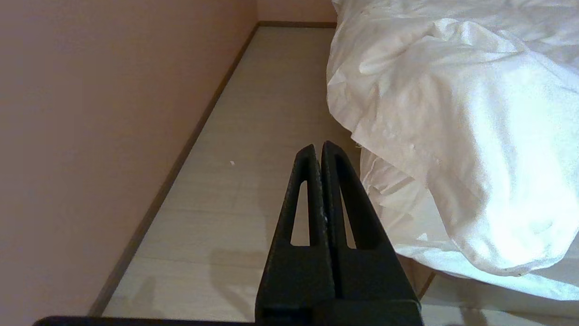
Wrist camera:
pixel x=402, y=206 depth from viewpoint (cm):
45.2
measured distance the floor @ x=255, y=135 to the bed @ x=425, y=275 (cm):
88.1
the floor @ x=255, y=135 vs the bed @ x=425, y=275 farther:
floor
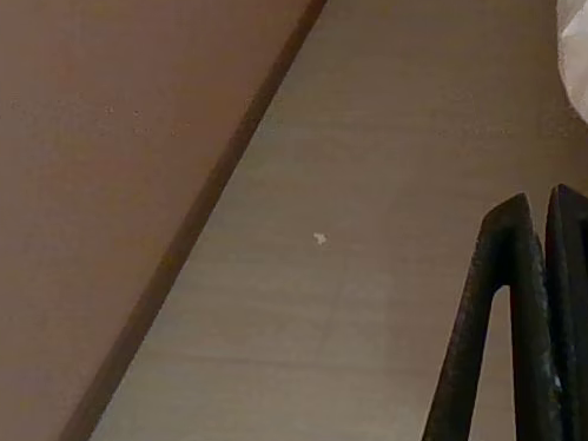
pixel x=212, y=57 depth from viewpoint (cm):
134.5
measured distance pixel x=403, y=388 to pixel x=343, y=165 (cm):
49.4
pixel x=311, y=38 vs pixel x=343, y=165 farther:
pixel x=311, y=38
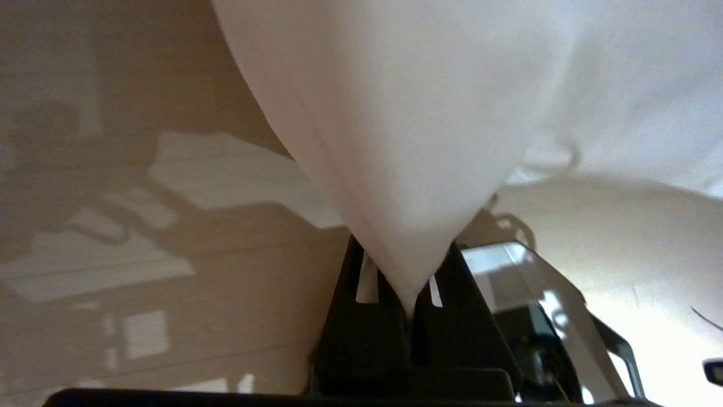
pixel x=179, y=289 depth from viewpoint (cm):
68.7
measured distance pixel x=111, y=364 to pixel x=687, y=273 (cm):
126.8
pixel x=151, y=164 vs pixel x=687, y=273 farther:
pixel x=687, y=273
